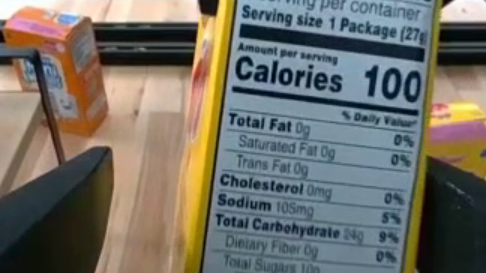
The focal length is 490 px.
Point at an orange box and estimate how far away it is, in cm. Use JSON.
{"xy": [48, 30], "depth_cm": 44.0}
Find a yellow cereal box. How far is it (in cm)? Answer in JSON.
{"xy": [315, 62], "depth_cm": 8.3}
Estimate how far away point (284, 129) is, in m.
0.082
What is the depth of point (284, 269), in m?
0.083
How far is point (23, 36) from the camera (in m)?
0.445
